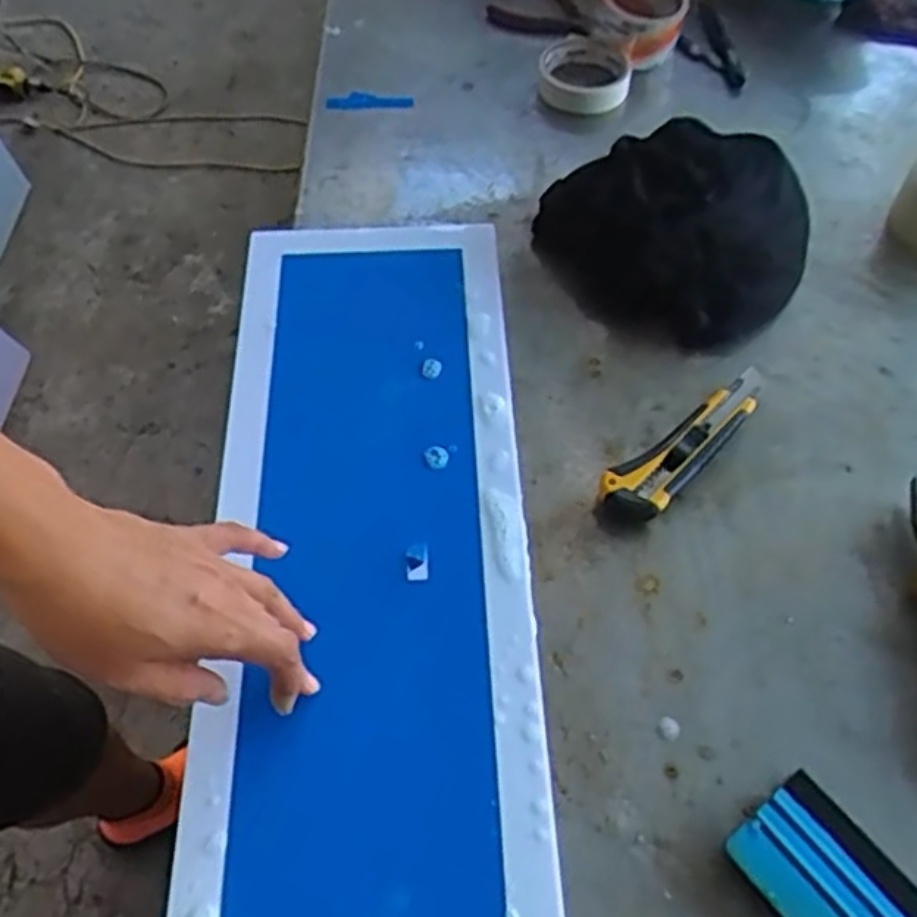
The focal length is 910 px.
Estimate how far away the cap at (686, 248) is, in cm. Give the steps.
Edge pixels: (530, 231), (809, 231)
True size across the line of sight ≈ 22.5 cm
Size in the image = 809 − 530 = 279 px
Distance = focal length × true size ÷ size in the image = 910 × 22.5 ÷ 279 = 73.4 cm
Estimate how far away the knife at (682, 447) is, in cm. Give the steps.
Edge pixels: (599, 504), (761, 387)
True size across the line of sight ≈ 13.7 cm
Size in the image = √((761 − 599)² + (504 − 387)²) = 200 px
Distance = focal length × true size ÷ size in the image = 910 × 13.7 ÷ 200 = 62.3 cm
